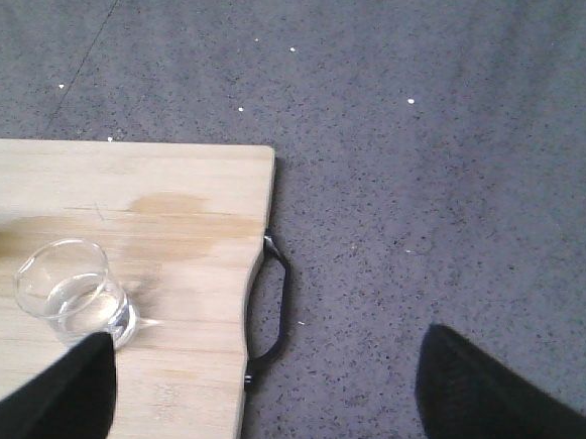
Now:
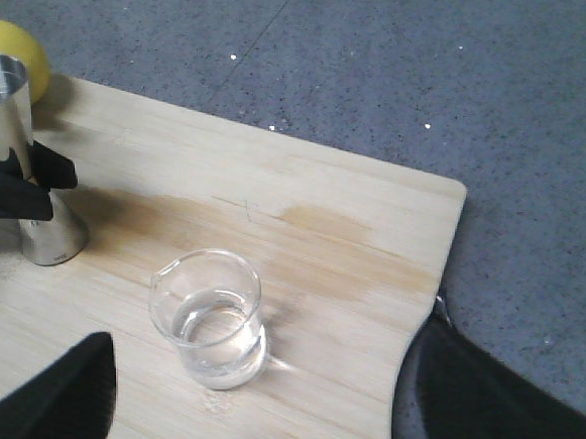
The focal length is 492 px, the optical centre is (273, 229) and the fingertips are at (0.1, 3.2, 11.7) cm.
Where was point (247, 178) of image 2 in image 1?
[93, 185]
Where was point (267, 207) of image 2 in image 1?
[116, 204]
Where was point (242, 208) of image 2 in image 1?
[94, 210]
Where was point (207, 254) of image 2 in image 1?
[56, 246]
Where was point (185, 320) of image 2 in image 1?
[58, 310]
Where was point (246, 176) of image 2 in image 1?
[92, 183]
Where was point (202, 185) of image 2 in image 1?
[53, 201]
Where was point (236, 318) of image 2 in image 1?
[104, 297]
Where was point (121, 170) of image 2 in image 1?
out of view
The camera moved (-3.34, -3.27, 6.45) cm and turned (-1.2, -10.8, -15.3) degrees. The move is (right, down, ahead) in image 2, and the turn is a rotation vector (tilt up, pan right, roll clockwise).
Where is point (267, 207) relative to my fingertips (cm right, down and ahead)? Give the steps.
Same point in image 1: (116, 204)
Lens distortion: small
Without the rotation = (116, 204) rotated by (1.2, 10.8, 15.3) degrees = (225, 168)
Disparity in x = 225 - 267 = -42 px
Pixels from centre = 225 - 273 = -48 px
Depth = (focal length * move right - pixels from centre * move ahead) / disparity = (492 * (-3.34) - (-48) * 6.45) / (-42) = (-1643.28 - (-309.6)) / (-42) = -1333.68 / (-42) = 31.8 cm
Right of the camera = (x - centre x) * depth / focal length = (267 - 273) * 31.8 / 492 = -0.4 cm
Down from the camera = (y - centre y) * depth / focal length = (207 - 229) * 31.8 / 492 = -1.4 cm
From the fingertips = (right, down, depth) - fingertips = (-0.4, -1.4, 31.8) - (0.1, 3.2, 11.7) = (-0.5, -4.6, 20.1) cm
Between the fingers? no
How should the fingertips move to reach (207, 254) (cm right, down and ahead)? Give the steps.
Same point in image 1: (56, 246)
Lens distortion: small
Without the rotation = (56, 246) rotated by (1.2, 10.8, 15.3) degrees = (163, 193)
Disparity in y = 193 - 254 = -61 px
Pixels from centre = 193 - 229 = -36 px
Depth = (focal length * move down - pixels from centre * move ahead) / disparity = (492 * (-3.27) - (-36) * 6.45) / (-61) = (-1608.84 - (-232.2)) / (-61) = -1376.64 / (-61) = 22.6 cm
Right of the camera = (x - centre x) * depth / focal length = (207 - 273) * 22.6 / 492 = -3.0 cm
Down from the camera = (y - centre y) * depth / focal length = (254 - 229) * 22.6 / 492 = 1.1 cm
From the fingertips = (right, down, depth) - fingertips = (-3.0, 1.1, 22.6) - (0.1, 3.2, 11.7) = (-3.1, -2.1, 10.9) cm
Between the fingers? no
